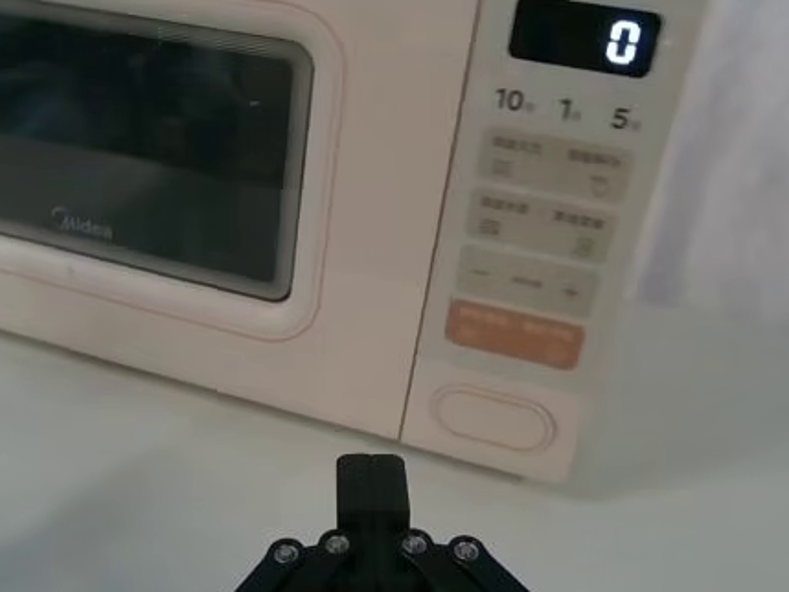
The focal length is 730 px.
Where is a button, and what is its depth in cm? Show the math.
Pixel: (484, 416)
Edge pixels: (431, 402), (554, 433)
Apparent span = √((554 - 431)² + (433 - 402)²) = 127 px
Actual span ≈ 5.8 cm
Depth = focal length × actual span / apparent span = 730 × 5.8 / 127 = 33.3 cm
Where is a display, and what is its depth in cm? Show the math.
Pixel: (561, 34)
Edge pixels: (514, 24), (656, 47)
Apparent span = √((656 - 514)² + (47 - 24)²) = 144 px
Actual span ≈ 5.2 cm
Depth = focal length × actual span / apparent span = 730 × 5.2 / 144 = 26.4 cm
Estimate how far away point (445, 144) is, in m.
0.30
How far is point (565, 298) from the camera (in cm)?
30.8
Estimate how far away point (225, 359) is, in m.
0.37
